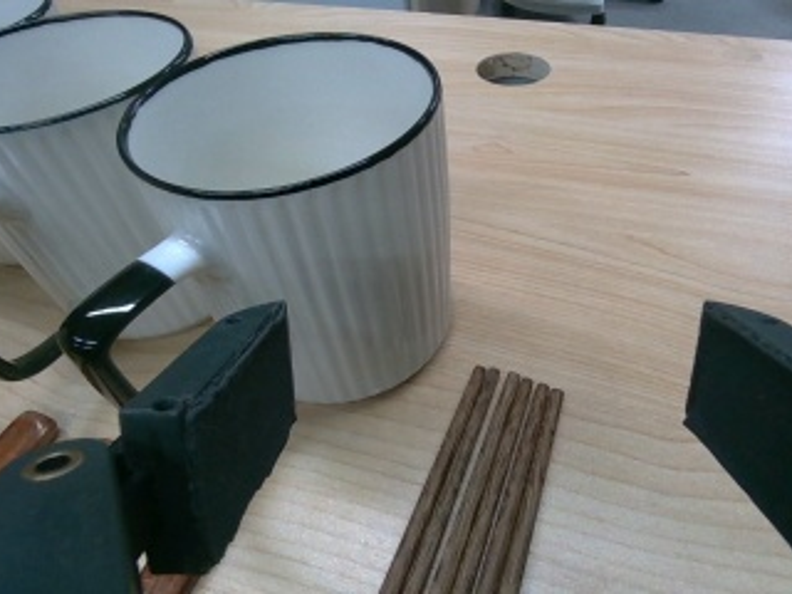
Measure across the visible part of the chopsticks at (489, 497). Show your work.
Real span ~ 3.4 cm
Endpoints: (429, 476), (536, 515)
Span in pixels = sqrt((536 - 429)**2 + (515 - 476)**2) = 114 px
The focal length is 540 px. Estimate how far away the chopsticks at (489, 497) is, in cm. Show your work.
Distance = focal length * real span / span in pixels = 540 * 3.4 / 114 = 16.1 cm
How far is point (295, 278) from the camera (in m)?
0.137
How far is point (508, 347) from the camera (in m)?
0.205
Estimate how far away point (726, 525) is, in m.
0.158
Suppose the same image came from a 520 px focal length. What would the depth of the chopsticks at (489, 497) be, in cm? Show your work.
Distance = focal length * real span / span in pixels = 520 * 3.4 / 114 = 15.5 cm
